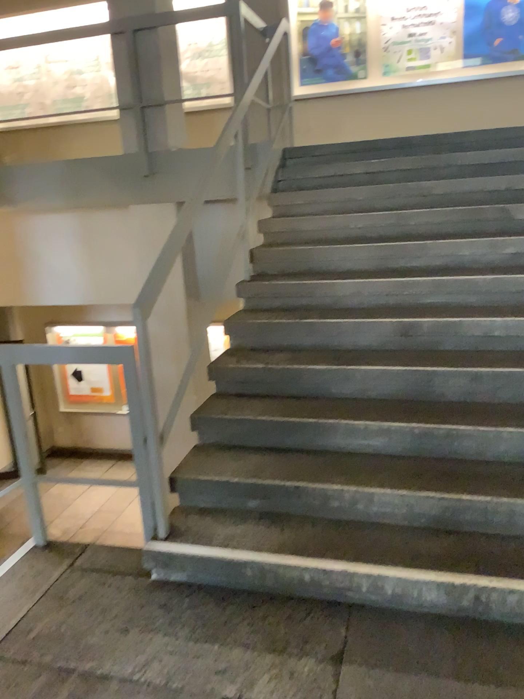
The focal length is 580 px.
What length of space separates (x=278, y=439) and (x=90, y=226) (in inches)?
120

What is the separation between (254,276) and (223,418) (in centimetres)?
117

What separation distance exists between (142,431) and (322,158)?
276 centimetres

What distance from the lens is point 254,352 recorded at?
308cm

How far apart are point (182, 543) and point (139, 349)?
79 centimetres

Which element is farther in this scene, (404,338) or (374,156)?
(374,156)

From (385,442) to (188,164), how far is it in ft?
9.04

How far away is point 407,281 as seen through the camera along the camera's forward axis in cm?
327

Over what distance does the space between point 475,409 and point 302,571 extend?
1032 mm

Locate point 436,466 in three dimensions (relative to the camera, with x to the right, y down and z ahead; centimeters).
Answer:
(72, 51, 236)

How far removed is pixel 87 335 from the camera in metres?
2.37

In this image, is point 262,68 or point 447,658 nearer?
point 447,658

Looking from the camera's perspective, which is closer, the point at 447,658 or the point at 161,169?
the point at 447,658

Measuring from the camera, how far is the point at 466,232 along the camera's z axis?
11.3 ft

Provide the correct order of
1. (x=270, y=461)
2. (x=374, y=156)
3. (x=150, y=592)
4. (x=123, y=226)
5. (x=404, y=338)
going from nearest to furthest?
(x=150, y=592) < (x=270, y=461) < (x=404, y=338) < (x=374, y=156) < (x=123, y=226)

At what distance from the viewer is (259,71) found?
442 centimetres

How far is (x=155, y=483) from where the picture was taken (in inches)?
93.5

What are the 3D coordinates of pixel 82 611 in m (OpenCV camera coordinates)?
(-0.67, 1.00, 2.15)

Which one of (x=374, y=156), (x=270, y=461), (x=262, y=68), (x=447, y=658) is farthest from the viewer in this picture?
(x=262, y=68)

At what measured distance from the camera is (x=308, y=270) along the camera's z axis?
11.6 feet

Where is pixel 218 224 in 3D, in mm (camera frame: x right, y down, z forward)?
(-322, -894, 4391)

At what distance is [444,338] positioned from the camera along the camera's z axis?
285 cm

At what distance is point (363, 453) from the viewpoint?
249cm
